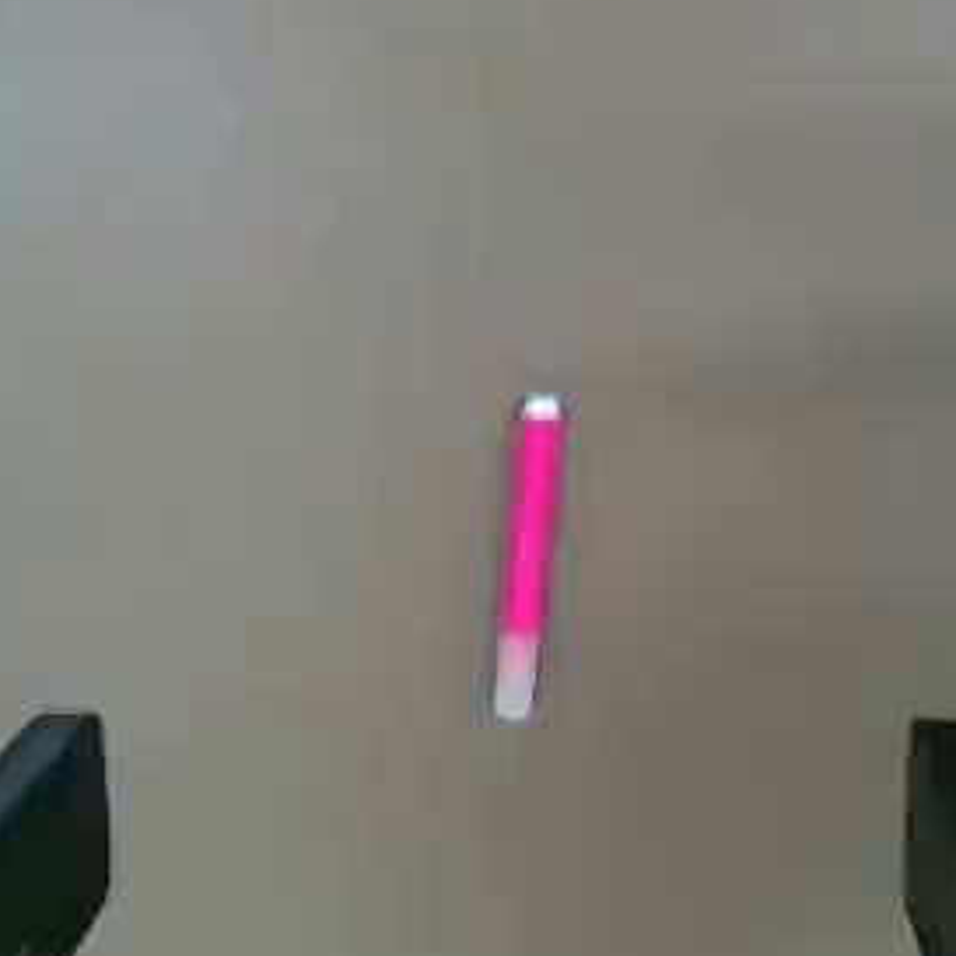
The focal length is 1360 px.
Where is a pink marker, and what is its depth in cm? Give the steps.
Position in the image: (537, 453)
Opposite edges: (515, 720), (544, 392)
Size in the image = sqrt((544 - 515)^2 + (720 - 392)^2) = 329 px
Physical size ≈ 13.7 cm
Distance from the camera = focal length * physical size / size in the image = 1360 * 13.7 / 329 = 56.6 cm
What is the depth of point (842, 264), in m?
0.548
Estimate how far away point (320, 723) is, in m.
0.558
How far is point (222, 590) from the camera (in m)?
0.549
